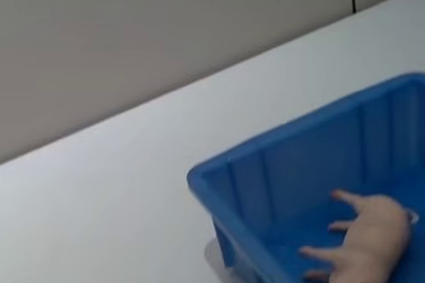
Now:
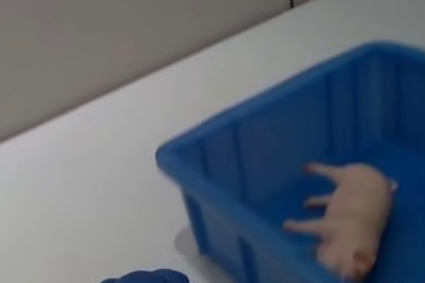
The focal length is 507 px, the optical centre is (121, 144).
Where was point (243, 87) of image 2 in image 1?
[291, 100]
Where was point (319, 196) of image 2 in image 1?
[343, 221]
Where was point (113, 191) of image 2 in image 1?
[154, 197]
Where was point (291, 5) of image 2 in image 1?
[353, 10]
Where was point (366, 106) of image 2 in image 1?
[401, 135]
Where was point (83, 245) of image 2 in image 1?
[122, 246]
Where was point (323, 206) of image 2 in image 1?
[344, 232]
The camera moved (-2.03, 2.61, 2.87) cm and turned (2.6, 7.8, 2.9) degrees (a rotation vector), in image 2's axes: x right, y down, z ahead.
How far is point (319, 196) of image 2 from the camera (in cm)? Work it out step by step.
Same point in image 1: (343, 221)
Lens distortion: small
Corrected for the turn = (343, 221) rotated by (-2.6, -7.8, -2.9) degrees = (270, 231)
Shift in x = 270 - 319 = -49 px
Pixels from centre = 270 - 121 = 149 px
Depth = (focal length * move right - pixels from centre * move ahead) / shift = (507 * (-2.03) - 149 * 2.87) / (-49) = (-1029.21 - 427.63) / (-49) = -1456.84 / (-49) = 29.7 cm
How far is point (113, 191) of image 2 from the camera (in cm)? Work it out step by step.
Same point in image 1: (154, 197)
Lens distortion: small
Corrected for the turn = (154, 197) rotated by (-2.6, -7.8, -2.9) degrees = (88, 220)
Shift in y = 220 - 191 = 29 px
Pixels from centre = 220 - 144 = 76 px
Depth = (focal length * move down - pixels from centre * move ahead) / shift = (507 * 2.61 - 76 * 2.87) / 29 = (1323.27 - 218.12) / 29 = 1105.15 / 29 = 38.1 cm
